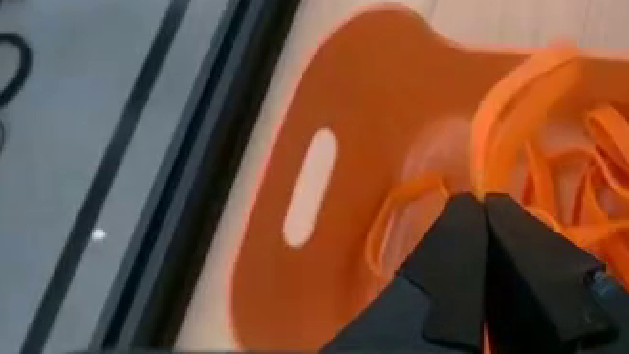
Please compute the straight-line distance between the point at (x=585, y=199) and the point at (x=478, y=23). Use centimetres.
8.2 cm.
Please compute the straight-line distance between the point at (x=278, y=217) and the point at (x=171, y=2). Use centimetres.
159.7 cm.
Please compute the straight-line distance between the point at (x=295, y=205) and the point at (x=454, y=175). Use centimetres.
5.1 cm.
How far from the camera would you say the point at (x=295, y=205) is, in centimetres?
18.7 cm.
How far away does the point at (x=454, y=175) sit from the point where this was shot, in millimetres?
195 mm.
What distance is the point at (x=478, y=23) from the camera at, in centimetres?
21.4 cm.
